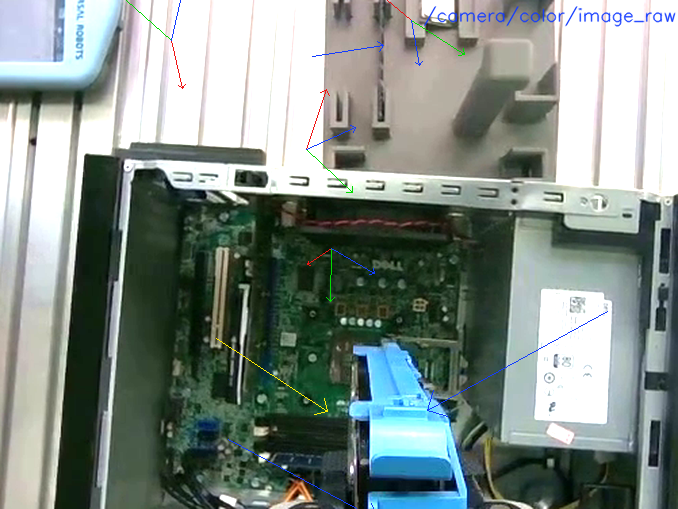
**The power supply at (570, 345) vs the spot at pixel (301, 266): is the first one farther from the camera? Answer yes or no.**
No

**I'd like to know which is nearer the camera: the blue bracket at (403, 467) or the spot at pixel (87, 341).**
The blue bracket at (403, 467)

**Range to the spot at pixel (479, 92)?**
~38.0 centimetres

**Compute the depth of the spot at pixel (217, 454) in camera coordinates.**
~45.4 centimetres

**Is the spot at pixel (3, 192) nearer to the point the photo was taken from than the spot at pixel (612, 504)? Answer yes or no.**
No

